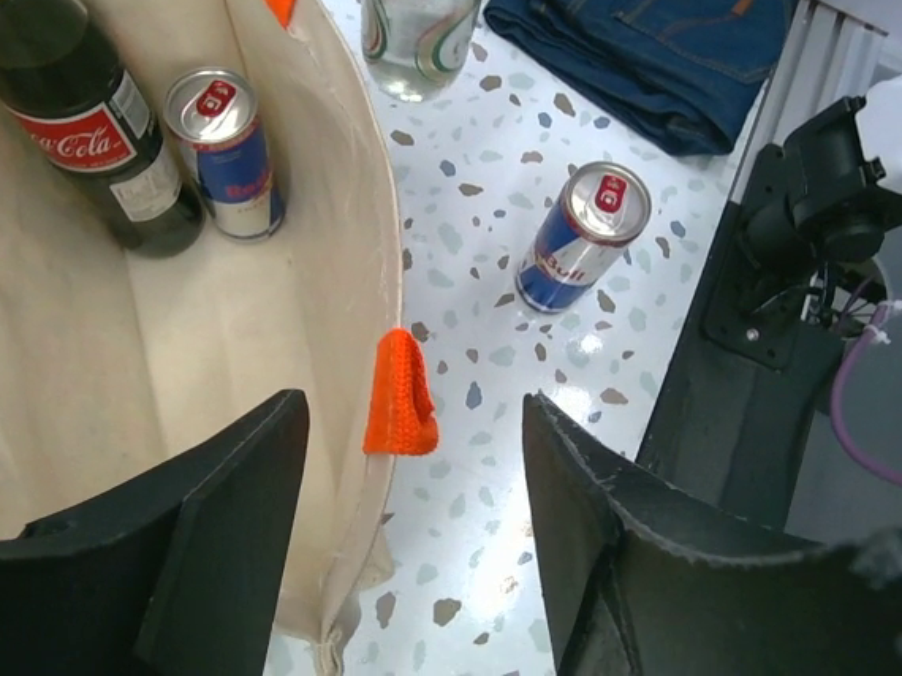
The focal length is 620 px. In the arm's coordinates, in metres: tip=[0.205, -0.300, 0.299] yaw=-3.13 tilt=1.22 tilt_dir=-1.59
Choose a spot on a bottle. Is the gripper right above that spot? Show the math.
Bottle: at (45, 57)
Going straight down, the gripper lands at: (406, 429)
Gap right in the picture ≈ -0.161 m
Gap up in the picture ≈ 0.166 m
Picture right, in the arm's axes = (cos(yaw), sin(yaw)) = (cos(-3.13), sin(-3.13)) = (-1.000, -0.012)
Picture up, in the arm's axes = (-sin(yaw), cos(yaw)) = (0.012, -1.000)
Move = gap right × picture right + gap up × picture up = -0.161 × (-1.000, -0.012) + 0.166 × (0.012, -1.000) = (0.163, -0.164) m
New position = tip + move = (0.205, -0.300) + (0.163, -0.164) = (0.368, -0.464) m
Distance to move = √(0.163² + (-0.164)²) = 0.231 m
Lined up (within 0.02 m)? 0.231 ≥ 0.02, so no
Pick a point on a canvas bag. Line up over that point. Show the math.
Canvas bag: at (86, 360)
Going straight down, the gripper lands at: (406, 429)
Gap right in the picture ≈ -0.177 m
Gap up in the picture ≈ 0.064 m
Picture right, in the arm's axes = (cos(yaw), sin(yaw)) = (cos(-3.13), sin(-3.13)) = (-1.000, -0.012)
Picture up, in the arm's axes = (-sin(yaw), cos(yaw)) = (0.012, -1.000)
Move = gap right × picture right + gap up × picture up = -0.177 × (-1.000, -0.012) + 0.064 × (0.012, -1.000) = (0.178, -0.062) m
New position = tip + move = (0.205, -0.300) + (0.178, -0.062) = (0.383, -0.362) m
Distance to move = √(0.178² + (-0.062)²) = 0.188 m
Lined up to begin with (within 0.02 m)? 0.188 ≥ 0.02, so no
